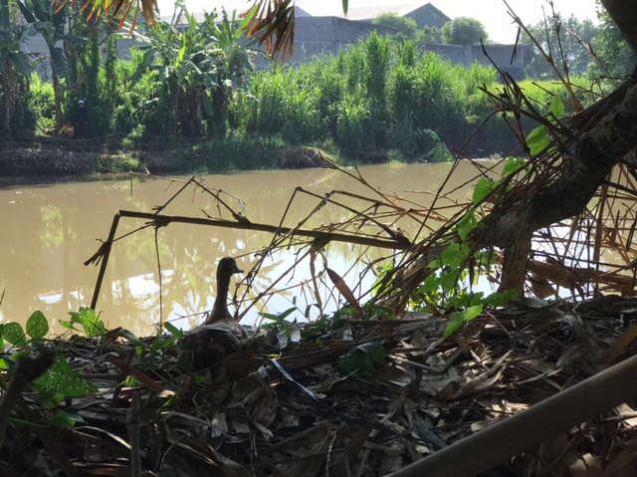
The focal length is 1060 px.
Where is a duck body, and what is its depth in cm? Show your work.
Location: (215, 327)
Edge pixels: (201, 368), (234, 259)
Size in the image = √((234 - 201)² + (368 - 259)²) = 114 px
Actual size ≈ 37.2 cm
Depth = focal length × actual size / size in the image = 1060 × 37.2 / 114 = 345.9 cm
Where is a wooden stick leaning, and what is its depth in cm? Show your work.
Location: (231, 225)
Edge pixels: (103, 243), (404, 237)
Size in the image = √((404 - 103)² + (243 - 237)²) = 301 px
Actual size ≈ 102.9 cm
Depth = focal length × actual size / size in the image = 1060 × 102.9 / 301 = 362.4 cm
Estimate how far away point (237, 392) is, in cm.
343.2
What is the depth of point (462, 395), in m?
3.42
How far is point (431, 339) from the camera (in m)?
3.51
